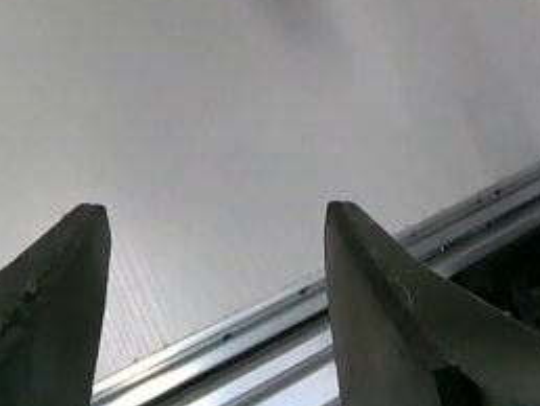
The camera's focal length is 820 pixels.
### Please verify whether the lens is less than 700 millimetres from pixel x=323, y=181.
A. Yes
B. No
A

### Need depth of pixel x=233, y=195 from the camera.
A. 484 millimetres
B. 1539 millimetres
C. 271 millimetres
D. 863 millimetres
A

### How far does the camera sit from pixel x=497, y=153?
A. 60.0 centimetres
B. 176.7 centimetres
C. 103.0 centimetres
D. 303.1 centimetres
A

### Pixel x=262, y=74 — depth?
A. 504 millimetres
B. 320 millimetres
A

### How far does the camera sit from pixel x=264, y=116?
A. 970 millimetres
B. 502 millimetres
B

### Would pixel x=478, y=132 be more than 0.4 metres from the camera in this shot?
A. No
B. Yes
B

